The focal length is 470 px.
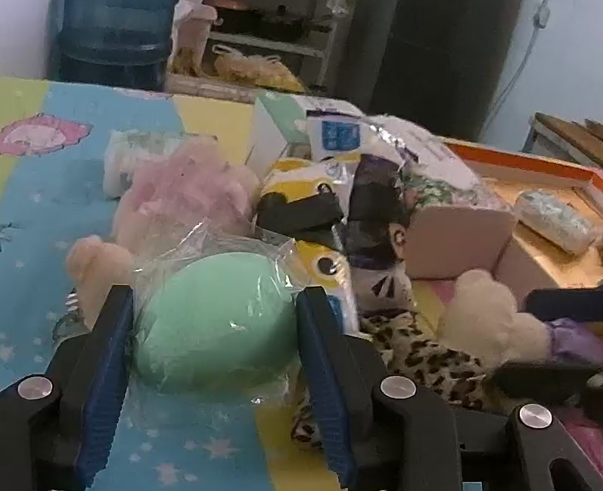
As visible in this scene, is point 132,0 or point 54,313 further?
point 132,0

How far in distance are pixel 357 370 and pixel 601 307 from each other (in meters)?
0.19

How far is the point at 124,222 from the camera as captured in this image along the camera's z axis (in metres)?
0.19

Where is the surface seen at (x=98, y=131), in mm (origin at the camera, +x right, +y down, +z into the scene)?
(-160, -89, 339)

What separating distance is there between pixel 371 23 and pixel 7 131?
6.541ft

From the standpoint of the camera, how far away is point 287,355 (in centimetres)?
11.5

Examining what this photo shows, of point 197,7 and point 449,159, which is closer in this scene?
point 449,159

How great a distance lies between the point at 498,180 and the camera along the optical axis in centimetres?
45.8

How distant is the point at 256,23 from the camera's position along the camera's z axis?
1.90 metres

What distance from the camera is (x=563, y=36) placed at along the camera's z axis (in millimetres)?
1720

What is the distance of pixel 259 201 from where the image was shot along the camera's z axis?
0.704ft

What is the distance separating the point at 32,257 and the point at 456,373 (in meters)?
0.21

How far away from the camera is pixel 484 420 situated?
0.08 metres

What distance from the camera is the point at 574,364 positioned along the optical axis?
163 millimetres

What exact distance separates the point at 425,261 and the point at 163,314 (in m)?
0.20

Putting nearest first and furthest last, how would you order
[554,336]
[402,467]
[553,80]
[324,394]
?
[402,467], [324,394], [554,336], [553,80]

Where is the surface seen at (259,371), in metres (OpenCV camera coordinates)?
(-0.009, 0.031, 0.111)

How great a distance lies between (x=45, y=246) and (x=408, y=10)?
76.82 inches

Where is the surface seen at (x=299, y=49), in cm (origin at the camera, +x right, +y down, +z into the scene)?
(0.8, -86.9, 196.9)

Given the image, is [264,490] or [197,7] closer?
[264,490]

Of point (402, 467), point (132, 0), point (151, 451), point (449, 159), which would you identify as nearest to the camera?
point (402, 467)

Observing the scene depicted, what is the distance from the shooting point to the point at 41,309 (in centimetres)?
18.6

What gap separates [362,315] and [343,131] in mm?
97
